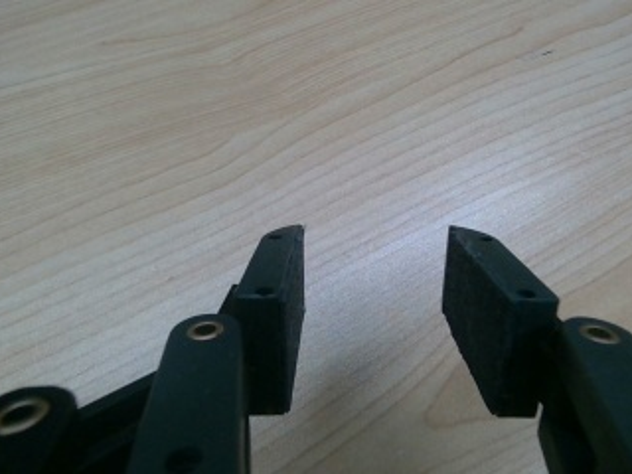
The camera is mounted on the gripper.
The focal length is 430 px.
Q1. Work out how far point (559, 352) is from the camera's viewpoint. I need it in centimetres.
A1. Looks like 6.7 cm.

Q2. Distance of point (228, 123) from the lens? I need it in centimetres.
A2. 18.8 cm or so.

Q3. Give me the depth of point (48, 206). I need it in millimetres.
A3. I'd estimate 170 mm.

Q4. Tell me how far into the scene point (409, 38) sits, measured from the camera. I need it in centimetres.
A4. About 21.1 cm.

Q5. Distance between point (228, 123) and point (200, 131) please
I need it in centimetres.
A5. About 1.2 cm.

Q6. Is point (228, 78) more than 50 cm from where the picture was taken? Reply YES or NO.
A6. NO

